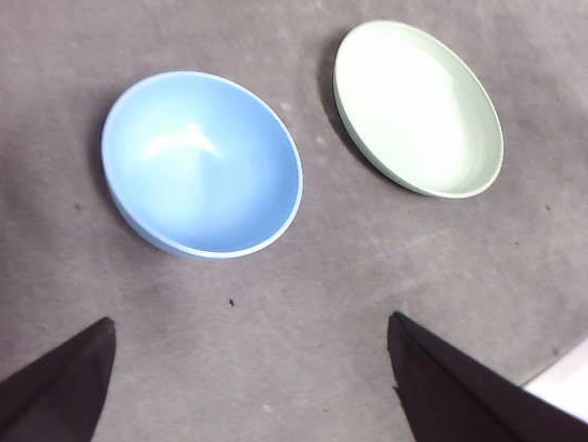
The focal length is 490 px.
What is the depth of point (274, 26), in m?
0.474
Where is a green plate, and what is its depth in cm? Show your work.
Position in the image: (418, 112)
Endpoints: (344, 39), (490, 184)
Span in the image = sqrt((490 - 344)^2 + (184 - 39)^2) = 206 px
True span ≈ 19.8 cm
Depth = focal length * true span / span in the image = 490 * 19.8 / 206 = 47.1 cm
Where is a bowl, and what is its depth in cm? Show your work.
Position in the image: (200, 160)
Endpoints: (103, 164), (300, 164)
Span in the image = 300 - 103 = 197 px
True span ≈ 13.8 cm
Depth = focal length * true span / span in the image = 490 * 13.8 / 197 = 34.3 cm
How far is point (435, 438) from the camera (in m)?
0.096
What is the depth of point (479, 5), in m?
0.646
